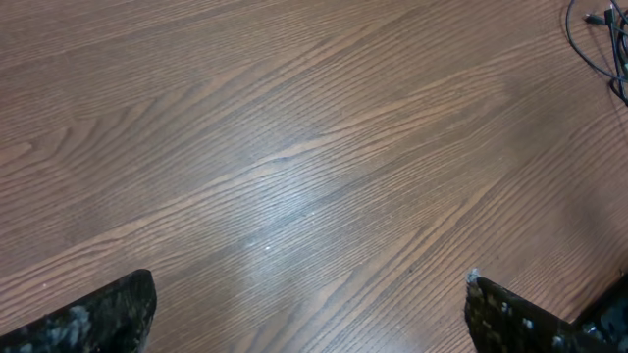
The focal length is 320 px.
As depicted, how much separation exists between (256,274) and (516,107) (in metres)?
0.45

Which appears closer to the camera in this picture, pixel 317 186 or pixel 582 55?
pixel 317 186

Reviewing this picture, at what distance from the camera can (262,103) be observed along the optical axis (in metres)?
0.40

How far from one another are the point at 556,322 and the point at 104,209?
1.240ft

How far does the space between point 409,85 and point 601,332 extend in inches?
15.56

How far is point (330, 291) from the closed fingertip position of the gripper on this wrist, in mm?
281

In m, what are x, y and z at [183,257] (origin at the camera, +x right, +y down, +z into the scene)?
(-0.138, 0.085, 0.336)

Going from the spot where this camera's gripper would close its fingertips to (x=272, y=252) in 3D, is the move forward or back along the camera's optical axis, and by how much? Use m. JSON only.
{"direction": "forward", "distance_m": 0.260}

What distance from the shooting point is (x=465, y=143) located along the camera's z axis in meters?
0.45

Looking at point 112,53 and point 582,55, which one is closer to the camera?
point 112,53

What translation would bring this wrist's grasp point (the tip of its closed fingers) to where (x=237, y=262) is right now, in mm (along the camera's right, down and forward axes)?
(-83, 59, 251)

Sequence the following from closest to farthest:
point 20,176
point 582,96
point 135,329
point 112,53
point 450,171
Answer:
point 135,329 < point 20,176 < point 112,53 < point 450,171 < point 582,96

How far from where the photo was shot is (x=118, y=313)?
0.08m

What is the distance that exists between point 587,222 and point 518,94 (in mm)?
212

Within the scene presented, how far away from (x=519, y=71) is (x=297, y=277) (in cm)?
46.9

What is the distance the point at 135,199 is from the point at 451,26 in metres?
0.51

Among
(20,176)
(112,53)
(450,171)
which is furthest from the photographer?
(450,171)

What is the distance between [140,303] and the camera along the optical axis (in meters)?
0.09

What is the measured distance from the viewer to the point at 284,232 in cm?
36.4

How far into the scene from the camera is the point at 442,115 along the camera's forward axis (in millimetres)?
450

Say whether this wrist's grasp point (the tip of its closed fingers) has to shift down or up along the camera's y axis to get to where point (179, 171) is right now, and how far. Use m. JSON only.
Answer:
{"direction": "up", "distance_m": 0.040}

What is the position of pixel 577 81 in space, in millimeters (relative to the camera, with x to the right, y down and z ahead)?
(437, -159, 525)

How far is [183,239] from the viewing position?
34.0 centimetres

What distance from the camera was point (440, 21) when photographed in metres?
0.49

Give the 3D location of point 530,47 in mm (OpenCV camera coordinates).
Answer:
(356, -214, 522)

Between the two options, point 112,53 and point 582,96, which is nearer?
point 112,53

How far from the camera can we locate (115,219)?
330mm
